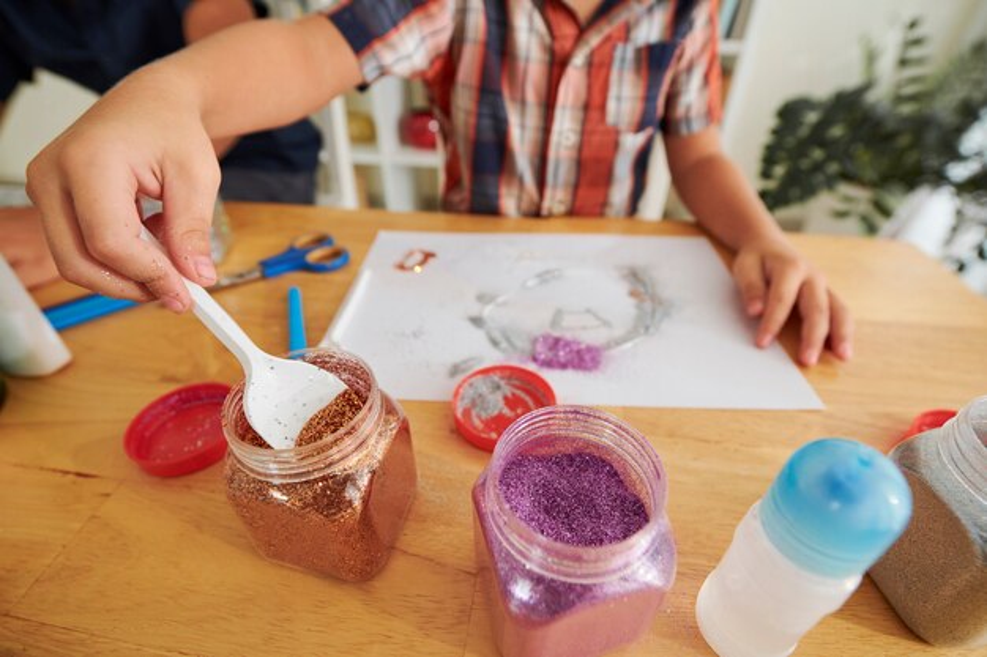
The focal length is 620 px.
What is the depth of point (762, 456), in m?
0.247
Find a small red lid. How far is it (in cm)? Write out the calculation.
Location: (178, 430)
Endpoints: (134, 460), (229, 391)
Span in pixels = sqrt((229 - 134)^2 + (460 - 391)^2) = 117 px
Physical span: about 4.8 cm
Depth = focal length * physical span / span in pixels = 620 * 4.8 / 117 = 25.4 cm
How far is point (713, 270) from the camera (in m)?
0.361
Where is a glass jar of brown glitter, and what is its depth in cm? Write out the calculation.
Location: (325, 478)
Endpoints: (301, 567), (360, 360)
Span in pixels = sqrt((360 - 301)^2 + (567 - 360)^2) = 215 px
Physical span: about 6.8 cm
Depth = focal length * physical span / span in pixels = 620 * 6.8 / 215 = 19.6 cm
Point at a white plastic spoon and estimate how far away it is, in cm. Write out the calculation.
Location: (267, 375)
Endpoints: (144, 230), (306, 421)
Span in pixels = sqrt((306 - 144)^2 + (421 - 230)^2) = 250 px
Physical span: about 8.6 cm
Depth = focal length * physical span / span in pixels = 620 * 8.6 / 250 = 21.3 cm
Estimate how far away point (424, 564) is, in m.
0.210
